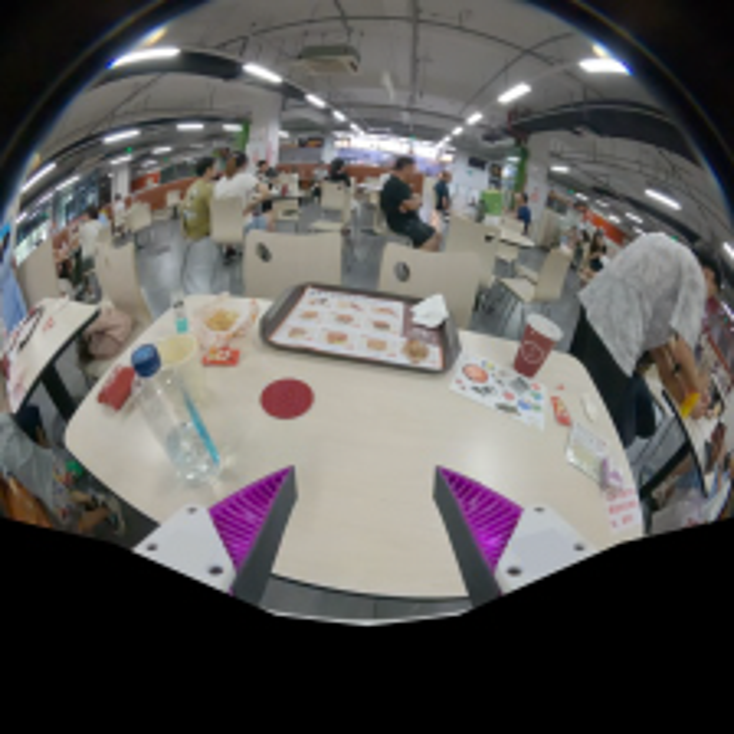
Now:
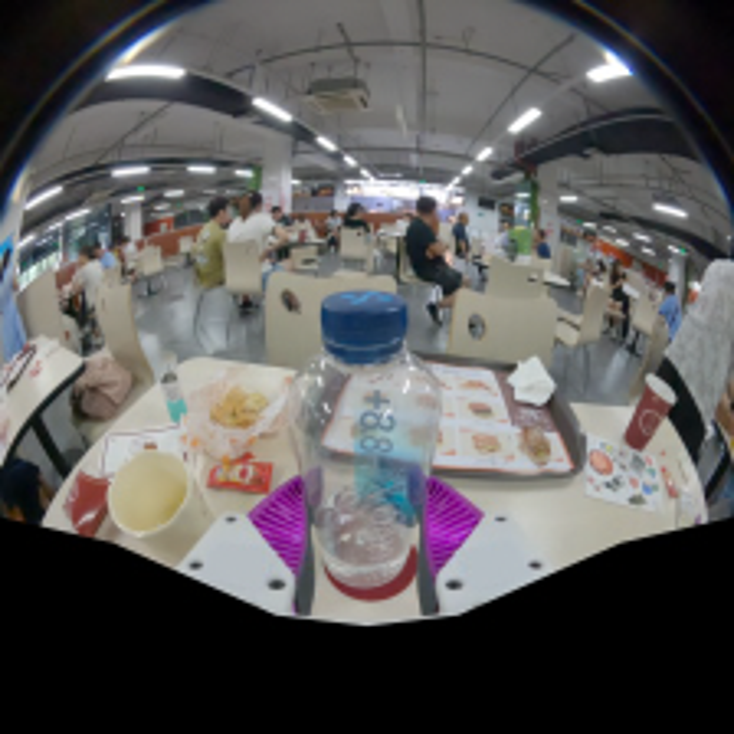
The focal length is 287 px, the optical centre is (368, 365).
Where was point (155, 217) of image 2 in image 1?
[142, 174]
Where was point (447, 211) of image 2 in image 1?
[437, 167]
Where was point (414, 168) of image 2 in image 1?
[405, 125]
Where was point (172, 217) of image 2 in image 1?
[158, 172]
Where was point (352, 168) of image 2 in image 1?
[341, 123]
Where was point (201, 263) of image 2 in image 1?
[189, 218]
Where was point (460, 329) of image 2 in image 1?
[387, 272]
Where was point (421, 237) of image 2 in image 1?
[396, 193]
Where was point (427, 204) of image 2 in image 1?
[405, 163]
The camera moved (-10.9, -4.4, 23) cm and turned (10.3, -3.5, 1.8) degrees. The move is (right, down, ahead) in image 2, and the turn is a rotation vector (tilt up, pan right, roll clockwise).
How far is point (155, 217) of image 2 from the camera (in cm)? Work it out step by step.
Same point in image 1: (142, 174)
Lens distortion: too large to triangulate
Depth ≈ 520.0 cm
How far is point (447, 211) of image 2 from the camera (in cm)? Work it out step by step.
Same point in image 1: (437, 167)
Lens distortion: too large to triangulate
Depth ≈ 649.8 cm
